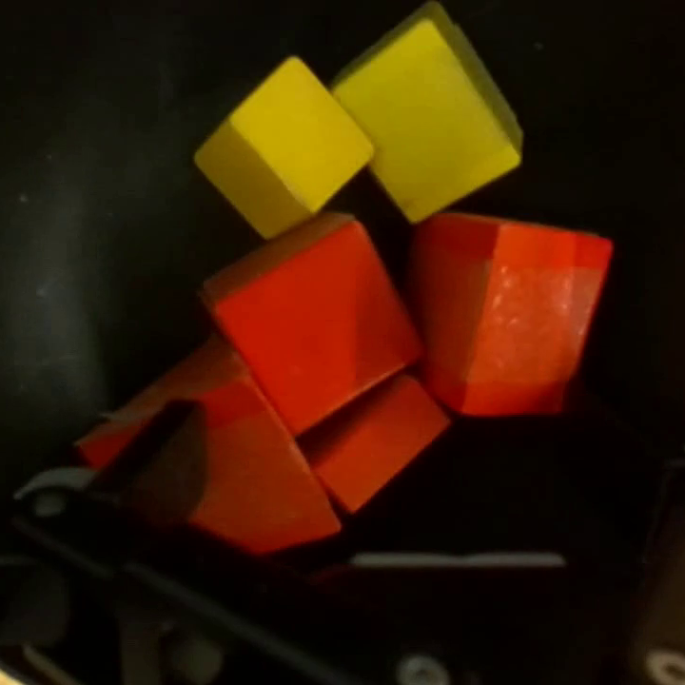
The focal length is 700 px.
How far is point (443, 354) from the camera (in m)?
0.156
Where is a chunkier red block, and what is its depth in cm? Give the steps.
Pixel: (374, 436)
Opposite edges: (321, 482), (423, 390)
Apparent size = √((423 − 321)² + (482 − 390)²) = 137 px
Physical size ≈ 3.2 cm
Distance from the camera = focal length × physical size ÷ apparent size = 700 × 3.2 ÷ 137 = 16.4 cm
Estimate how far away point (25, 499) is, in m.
0.111
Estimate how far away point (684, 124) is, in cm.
13.5
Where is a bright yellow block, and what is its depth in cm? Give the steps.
Pixel: (284, 150)
Opposite edges: (233, 203), (336, 100)
Apparent size = √((336 − 233)² + (203 − 100)²) = 146 px
Physical size ≈ 3.4 cm
Distance from the camera = focal length × physical size ÷ apparent size = 700 × 3.4 ÷ 146 = 16.3 cm
